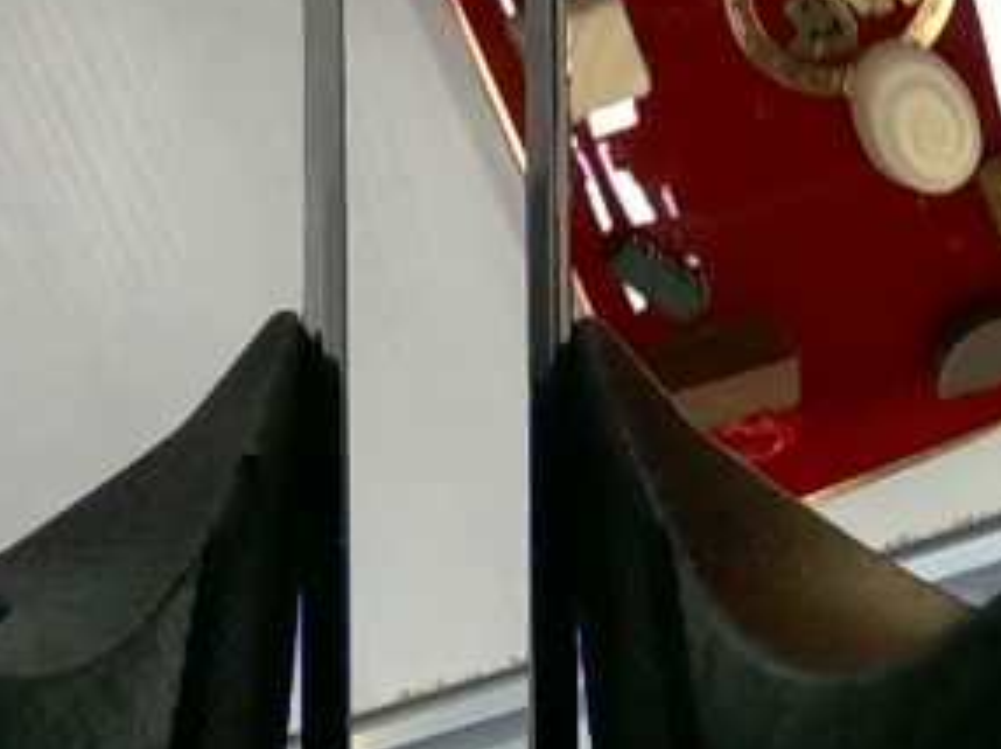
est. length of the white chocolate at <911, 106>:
3.7 cm
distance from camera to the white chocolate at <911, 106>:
31.6 cm
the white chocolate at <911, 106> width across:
2.6 cm
